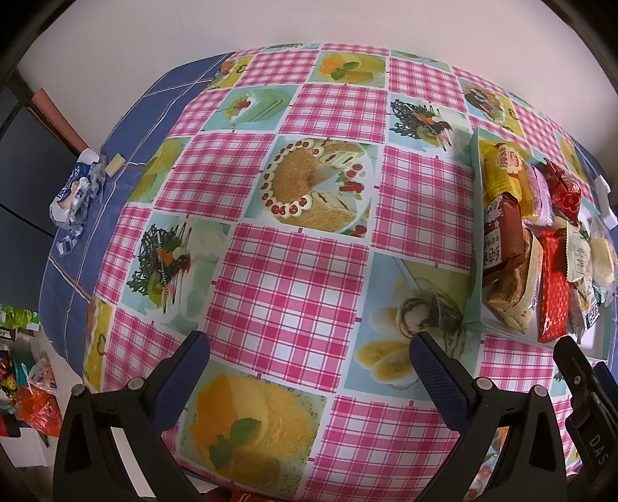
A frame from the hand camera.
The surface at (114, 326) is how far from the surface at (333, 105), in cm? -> 37.3 centimeters
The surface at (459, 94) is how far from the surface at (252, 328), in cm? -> 43.1 centimeters
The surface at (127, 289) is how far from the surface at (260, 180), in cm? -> 19.1 centimeters
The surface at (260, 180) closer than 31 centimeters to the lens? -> yes
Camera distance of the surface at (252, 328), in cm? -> 18.4 centimeters
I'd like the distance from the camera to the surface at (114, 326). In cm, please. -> 19.6 centimeters
